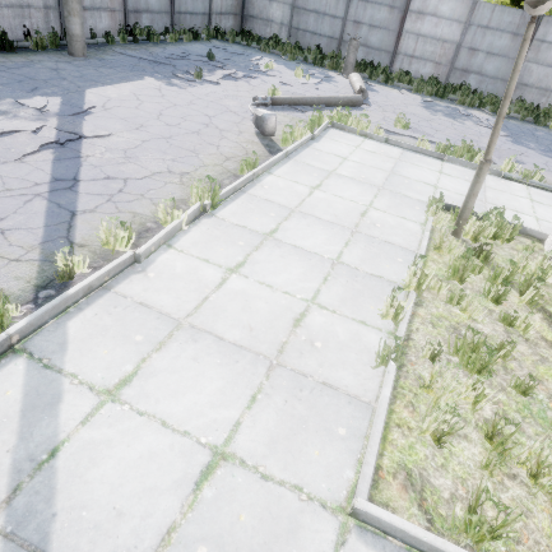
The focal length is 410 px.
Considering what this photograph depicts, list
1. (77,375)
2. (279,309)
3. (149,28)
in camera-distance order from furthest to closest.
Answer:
(149,28)
(279,309)
(77,375)

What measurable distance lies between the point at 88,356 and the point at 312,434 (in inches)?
79.5

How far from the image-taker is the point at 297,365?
3.89 meters

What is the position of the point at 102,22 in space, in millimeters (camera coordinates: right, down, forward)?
(-6036, -8928, 14316)

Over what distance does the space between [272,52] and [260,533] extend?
20.1 metres

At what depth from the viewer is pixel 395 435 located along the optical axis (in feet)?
11.2

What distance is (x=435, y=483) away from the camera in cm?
314

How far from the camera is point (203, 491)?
9.47 feet

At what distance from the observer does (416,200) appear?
746 centimetres

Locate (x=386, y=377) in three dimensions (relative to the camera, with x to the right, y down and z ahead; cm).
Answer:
(103, 93, 372)

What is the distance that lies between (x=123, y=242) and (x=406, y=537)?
398 centimetres

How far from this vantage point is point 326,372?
3.86 m

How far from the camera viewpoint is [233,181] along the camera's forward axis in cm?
689

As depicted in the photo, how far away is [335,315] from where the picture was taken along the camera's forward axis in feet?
14.9

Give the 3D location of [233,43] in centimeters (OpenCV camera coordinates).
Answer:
(-195, -1105, 1904)

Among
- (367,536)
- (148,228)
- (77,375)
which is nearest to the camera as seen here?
(367,536)

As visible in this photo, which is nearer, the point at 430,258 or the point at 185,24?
the point at 430,258

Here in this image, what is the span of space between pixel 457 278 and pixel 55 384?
476 cm

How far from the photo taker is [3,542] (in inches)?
99.5

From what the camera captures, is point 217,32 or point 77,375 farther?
point 217,32

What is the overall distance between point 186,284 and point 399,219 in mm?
3871

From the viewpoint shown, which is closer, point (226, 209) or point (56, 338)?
point (56, 338)

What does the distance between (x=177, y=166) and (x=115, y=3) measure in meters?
11.5
